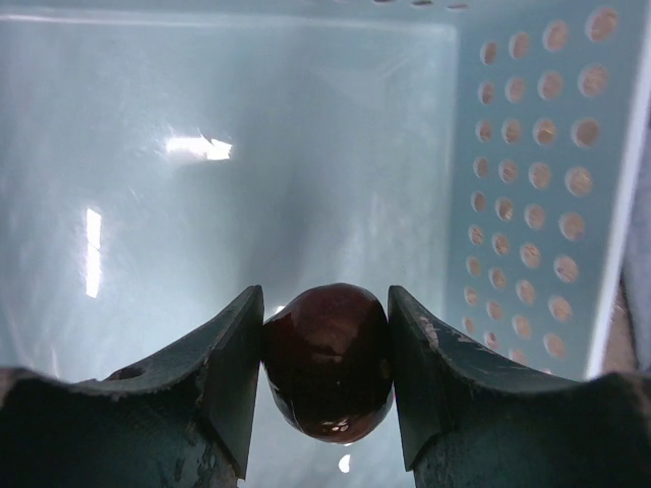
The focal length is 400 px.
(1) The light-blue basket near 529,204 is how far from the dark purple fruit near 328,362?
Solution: 9.3 cm
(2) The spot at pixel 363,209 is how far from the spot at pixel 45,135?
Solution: 12.4 cm
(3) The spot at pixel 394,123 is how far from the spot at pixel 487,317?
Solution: 9.4 cm
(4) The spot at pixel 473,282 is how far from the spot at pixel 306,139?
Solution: 9.7 cm
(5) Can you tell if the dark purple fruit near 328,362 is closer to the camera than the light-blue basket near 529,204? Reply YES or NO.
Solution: YES.
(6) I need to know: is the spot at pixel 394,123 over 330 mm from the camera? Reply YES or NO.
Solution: NO.
